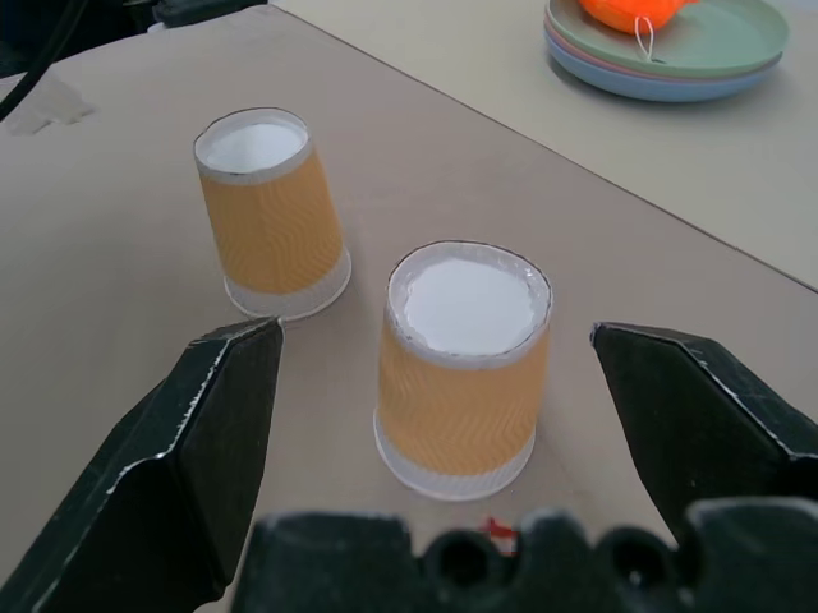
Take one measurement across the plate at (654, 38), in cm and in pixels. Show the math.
Physical span ≈ 17.5 cm
Endpoints: (566, 38), (786, 38)
Span in pixels = 786 - 566 = 220 px
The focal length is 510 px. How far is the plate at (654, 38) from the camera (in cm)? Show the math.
Distance from the camera = focal length · physical span / span in pixels = 510 · 17.5 / 220 = 40.6 cm
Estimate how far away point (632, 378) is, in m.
0.088
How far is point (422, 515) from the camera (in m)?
0.197
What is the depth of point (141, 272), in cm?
28.5
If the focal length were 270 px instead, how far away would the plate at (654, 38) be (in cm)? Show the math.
Distance from the camera = focal length · physical span / span in pixels = 270 · 17.5 / 220 = 21.5 cm
